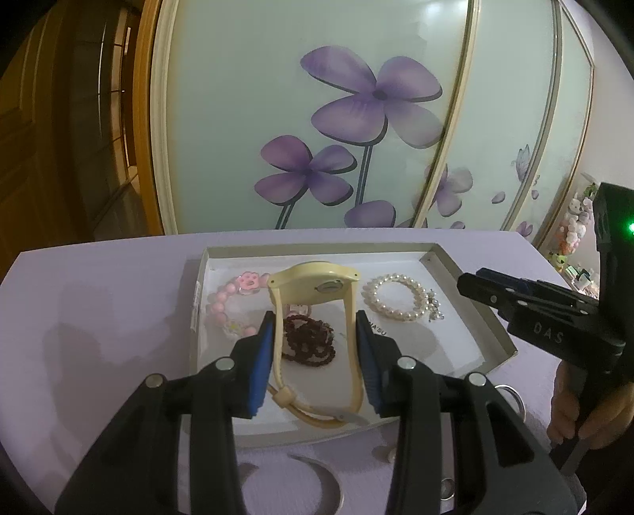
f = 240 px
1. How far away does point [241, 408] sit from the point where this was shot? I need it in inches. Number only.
2.5
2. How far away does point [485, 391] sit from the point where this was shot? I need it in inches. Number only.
2.2
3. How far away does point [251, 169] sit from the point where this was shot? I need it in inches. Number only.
22.5
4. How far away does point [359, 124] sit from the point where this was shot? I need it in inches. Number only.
22.2
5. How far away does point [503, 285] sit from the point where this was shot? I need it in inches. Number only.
5.3
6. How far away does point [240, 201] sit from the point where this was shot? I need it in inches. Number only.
24.4
